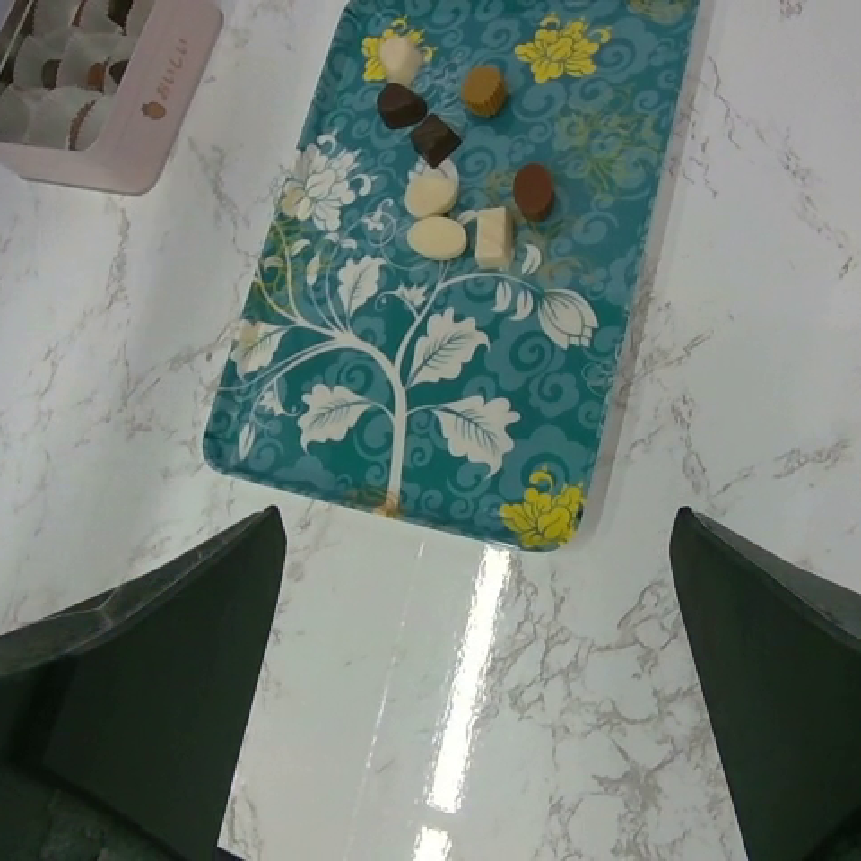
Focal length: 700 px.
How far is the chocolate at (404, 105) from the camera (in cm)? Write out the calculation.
True span ≈ 3.2 cm
Opposite edges: (379, 105), (426, 105)
Span in the image = 426 − 379 = 47 px
Depth = focal length × true span / span in the image = 700 × 3.2 / 47 = 47.7 cm
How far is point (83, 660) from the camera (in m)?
0.08
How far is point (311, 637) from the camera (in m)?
0.43
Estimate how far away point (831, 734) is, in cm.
8.2
